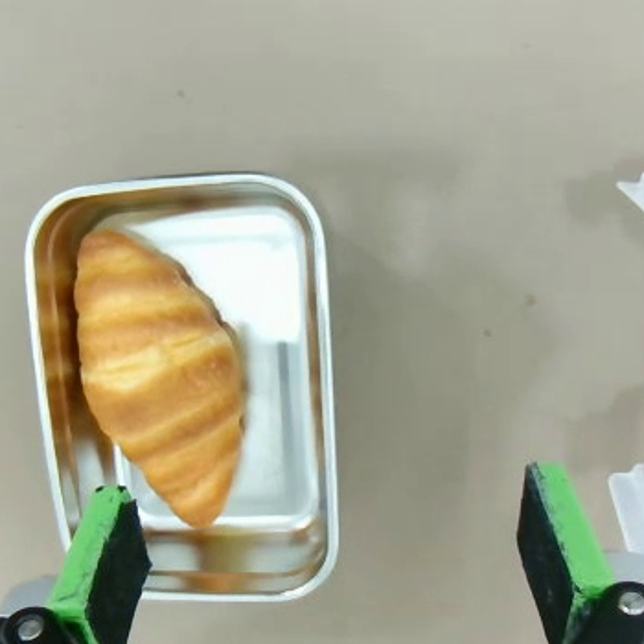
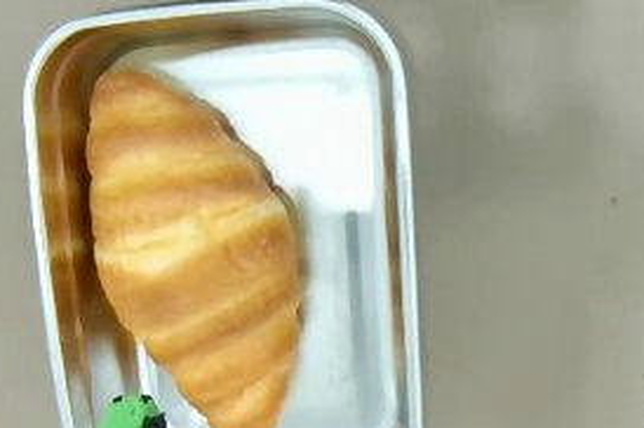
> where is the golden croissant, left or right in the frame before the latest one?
left
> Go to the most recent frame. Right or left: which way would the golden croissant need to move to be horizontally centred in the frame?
right
